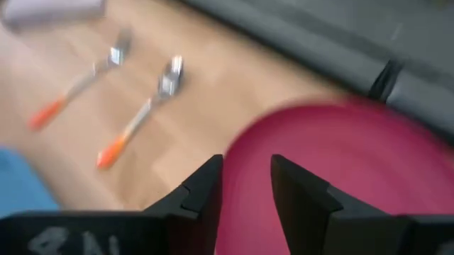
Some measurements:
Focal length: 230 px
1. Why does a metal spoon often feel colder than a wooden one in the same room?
Metal conducts heat away from your hand faster than wood does.
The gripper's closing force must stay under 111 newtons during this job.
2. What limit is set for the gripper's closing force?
Under 111 newtons
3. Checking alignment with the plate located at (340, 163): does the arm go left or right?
Right
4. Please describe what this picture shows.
A blurry close-up looks past two black gripper fingers at a tabletop with a pink plate, a pair of metal utensils with orange handles, and part of something blue at the left edge.
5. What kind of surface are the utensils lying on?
A light wooden surface
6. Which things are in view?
Two orange-handled utensils, a round pink plate, part of a blue item, a whitish item, a grey item and the black gripper fingers.
